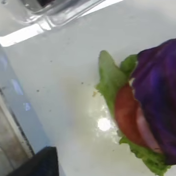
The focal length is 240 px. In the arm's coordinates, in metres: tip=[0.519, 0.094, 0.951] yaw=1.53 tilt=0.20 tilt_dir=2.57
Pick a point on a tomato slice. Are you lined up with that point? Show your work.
Tomato slice: pixel (125, 115)
Going straight down, the gripper lands at: (106, 112)
Error right in the image: about 0.014 m
Error up in the image: about 0.006 m
Image right, in the arm's axes = (cos(yaw), sin(yaw)) = (cos(1.53), sin(1.53)) = (0.041, 0.999)
Image up, in the arm's axes = (-sin(yaw), cos(yaw)) = (-0.999, 0.041)
Move = error right * image right + error up * image up = 0.014 * (0.041, 0.999) + 0.006 * (-0.999, 0.041) = (-0.005, 0.014) m
New position = tip + move = (0.519, 0.094) + (-0.005, 0.014) = (0.514, 0.108) m
Length of the move = sqrt((-0.005)^2 + 0.014^2) = 0.015 m
Lined up (within 0.02 m)? 0.015 < 0.02, so yes
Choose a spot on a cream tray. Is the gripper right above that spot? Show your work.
Cream tray: pixel (84, 163)
Going straight down, the gripper lands at: (106, 112)
Error right in the image: about -0.023 m
Error up in the image: about -0.053 m
Image right, in the arm's axes = (cos(yaw), sin(yaw)) = (cos(1.53), sin(1.53)) = (0.041, 0.999)
Image up, in the arm's axes = (-sin(yaw), cos(yaw)) = (-0.999, 0.041)
Move = error right * image right + error up * image up = -0.023 * (0.041, 0.999) + (-0.053) * (-0.999, 0.041) = (0.052, -0.025) m
New position = tip + move = (0.519, 0.094) + (0.052, -0.025) = (0.571, 0.069) m
Length of the move = sqrt(0.052^2 + (-0.025)^2) = 0.058 m
Lined up (within 0.02 m)? 0.058 >= 0.02, so no
